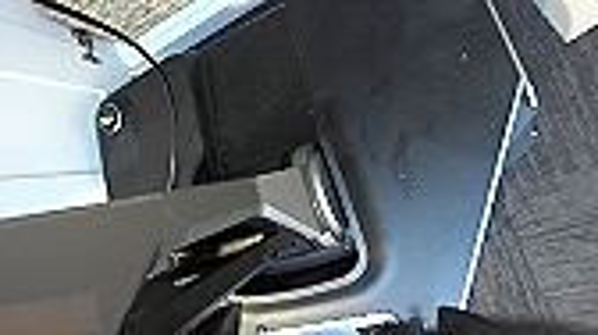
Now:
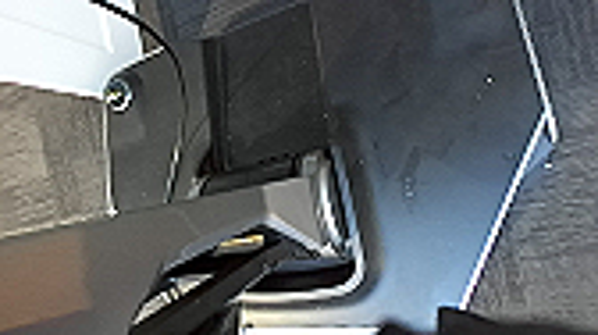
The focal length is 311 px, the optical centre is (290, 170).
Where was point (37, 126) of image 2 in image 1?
hidden
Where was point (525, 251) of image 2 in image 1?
[528, 224]
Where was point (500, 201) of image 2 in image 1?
[491, 170]
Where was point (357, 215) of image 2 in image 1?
[354, 203]
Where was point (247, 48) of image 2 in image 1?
[229, 57]
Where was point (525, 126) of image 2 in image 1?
[504, 96]
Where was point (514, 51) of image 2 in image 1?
[483, 26]
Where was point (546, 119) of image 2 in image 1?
[524, 86]
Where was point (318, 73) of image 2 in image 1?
[300, 71]
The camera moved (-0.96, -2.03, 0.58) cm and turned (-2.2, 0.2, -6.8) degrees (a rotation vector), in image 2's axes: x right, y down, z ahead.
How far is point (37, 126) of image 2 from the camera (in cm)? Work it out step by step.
In image 1: hidden, so can't triangulate
Depth ~ 102.5 cm
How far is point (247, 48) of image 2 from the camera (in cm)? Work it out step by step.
In image 1: (229, 57)
Lens distortion: small
Corrected for the turn = (229, 57) rotated by (2.2, -0.2, 6.8) degrees = (242, 37)
Shift in y = 37 - 48 = -11 px
Pixels from centre = 37 - 170 = -133 px
Depth = (focal length * move down - pixels from centre * move ahead) / shift = (311 * (-2.03) - (-133) * 0.58) / (-11) = (-631.33 - (-77.14)) / (-11) = -554.19 / (-11) = 50.4 cm
